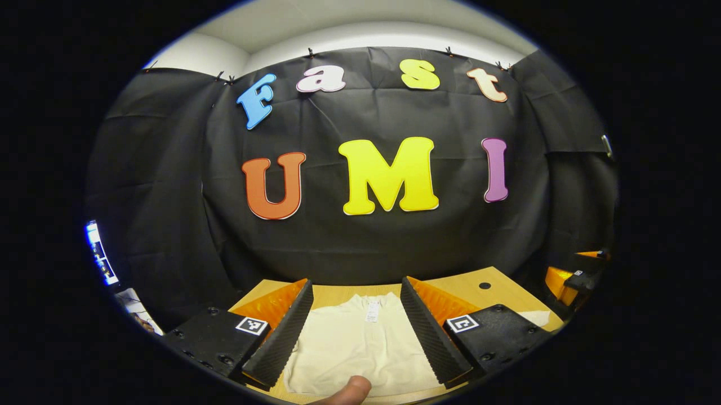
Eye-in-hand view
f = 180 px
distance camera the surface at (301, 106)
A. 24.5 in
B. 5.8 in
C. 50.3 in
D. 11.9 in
A.
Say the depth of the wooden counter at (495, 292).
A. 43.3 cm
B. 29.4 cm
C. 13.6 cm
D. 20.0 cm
A.
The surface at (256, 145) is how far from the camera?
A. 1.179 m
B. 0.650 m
B.
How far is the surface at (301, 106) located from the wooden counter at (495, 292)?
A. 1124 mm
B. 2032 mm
A.
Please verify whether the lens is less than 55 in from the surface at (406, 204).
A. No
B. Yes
B.
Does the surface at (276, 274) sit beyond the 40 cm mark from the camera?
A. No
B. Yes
B.
